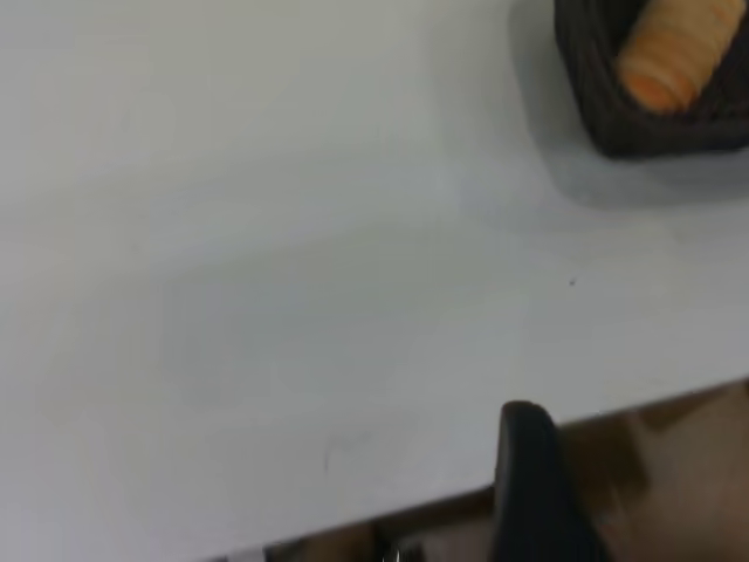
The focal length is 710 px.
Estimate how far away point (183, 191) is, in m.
0.49
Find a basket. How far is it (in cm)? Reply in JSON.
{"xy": [591, 28], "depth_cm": 44.4}
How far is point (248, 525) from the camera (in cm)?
41.9
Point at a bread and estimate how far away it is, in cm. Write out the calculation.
Pixel: (680, 40)
Edge pixels: (637, 23), (716, 66)
Apparent span = √((716 - 637)² + (66 - 23)²) = 90 px
Physical span ≈ 5.9 cm
Depth = focal length × physical span / apparent span = 710 × 5.9 / 90 = 46.5 cm
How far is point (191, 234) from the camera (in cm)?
48.3
